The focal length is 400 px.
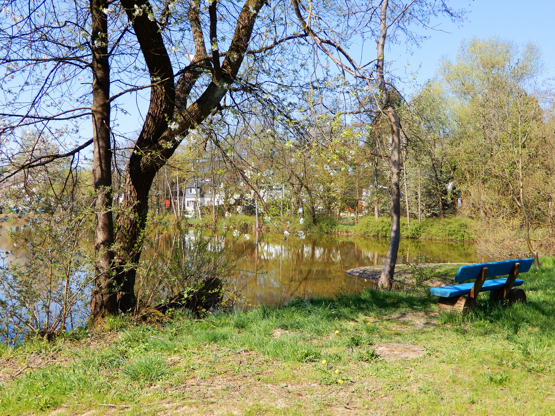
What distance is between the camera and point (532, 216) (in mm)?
12938

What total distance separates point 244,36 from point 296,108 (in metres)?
1.19

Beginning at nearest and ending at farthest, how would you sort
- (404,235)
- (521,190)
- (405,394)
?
1. (405,394)
2. (521,190)
3. (404,235)

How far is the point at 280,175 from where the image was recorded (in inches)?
248

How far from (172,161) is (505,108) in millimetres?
12120

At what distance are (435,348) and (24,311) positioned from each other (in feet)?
17.4

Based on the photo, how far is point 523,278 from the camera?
8.41 metres

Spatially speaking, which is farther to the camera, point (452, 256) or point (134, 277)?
point (452, 256)

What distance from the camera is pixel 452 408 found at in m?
2.92

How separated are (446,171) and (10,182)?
2965 cm

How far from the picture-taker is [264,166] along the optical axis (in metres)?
6.58

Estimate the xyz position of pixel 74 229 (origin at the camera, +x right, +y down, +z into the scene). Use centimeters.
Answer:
(-234, 25, 457)

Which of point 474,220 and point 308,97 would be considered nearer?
point 308,97

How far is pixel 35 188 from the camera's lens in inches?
205

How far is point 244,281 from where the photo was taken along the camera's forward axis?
11.5 meters

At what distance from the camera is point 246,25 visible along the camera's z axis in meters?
5.42

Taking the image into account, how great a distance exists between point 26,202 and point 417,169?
27.6 m

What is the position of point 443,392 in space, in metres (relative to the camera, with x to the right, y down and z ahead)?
(1.33, 1.47, 3.16)

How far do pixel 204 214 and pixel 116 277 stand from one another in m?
2.76

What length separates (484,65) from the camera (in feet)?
58.8

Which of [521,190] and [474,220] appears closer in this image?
[521,190]

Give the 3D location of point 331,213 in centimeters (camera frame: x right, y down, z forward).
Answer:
(434, 43, 3207)

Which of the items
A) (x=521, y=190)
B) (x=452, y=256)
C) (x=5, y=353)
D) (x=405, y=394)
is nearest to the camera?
(x=405, y=394)
